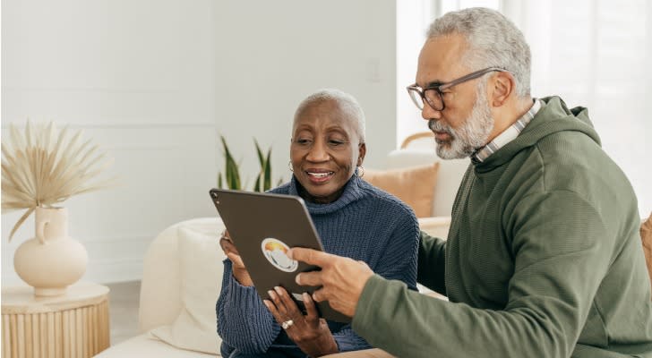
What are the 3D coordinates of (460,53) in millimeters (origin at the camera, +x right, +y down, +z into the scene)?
(244, -228, 1487)

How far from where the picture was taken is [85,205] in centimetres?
532

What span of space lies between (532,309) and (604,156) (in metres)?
0.33

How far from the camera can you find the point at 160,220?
564cm

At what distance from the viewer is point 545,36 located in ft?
11.9

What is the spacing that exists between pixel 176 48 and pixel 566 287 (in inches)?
186

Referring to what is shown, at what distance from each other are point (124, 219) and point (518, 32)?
436cm

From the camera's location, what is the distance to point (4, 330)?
104 inches

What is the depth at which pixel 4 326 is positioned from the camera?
2625 mm

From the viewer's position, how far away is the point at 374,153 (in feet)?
14.9

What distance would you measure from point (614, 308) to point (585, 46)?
2221 millimetres

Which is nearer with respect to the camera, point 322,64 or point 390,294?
point 390,294

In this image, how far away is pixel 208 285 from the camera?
7.93 feet

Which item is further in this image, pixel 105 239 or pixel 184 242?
pixel 105 239

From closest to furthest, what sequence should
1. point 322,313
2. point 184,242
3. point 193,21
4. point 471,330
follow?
point 471,330 → point 322,313 → point 184,242 → point 193,21

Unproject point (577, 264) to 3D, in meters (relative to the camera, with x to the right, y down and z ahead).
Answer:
(0.39, 0.13, 1.28)

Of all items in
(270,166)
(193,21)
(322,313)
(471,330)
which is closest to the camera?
(471,330)

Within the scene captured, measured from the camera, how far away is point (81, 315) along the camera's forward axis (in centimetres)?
270

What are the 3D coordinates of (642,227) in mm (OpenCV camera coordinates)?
(787, 121, 2041)

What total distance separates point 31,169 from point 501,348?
6.55 feet

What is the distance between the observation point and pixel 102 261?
214 inches

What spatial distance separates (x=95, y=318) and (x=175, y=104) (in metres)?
3.07

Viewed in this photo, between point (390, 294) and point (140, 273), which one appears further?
point (140, 273)
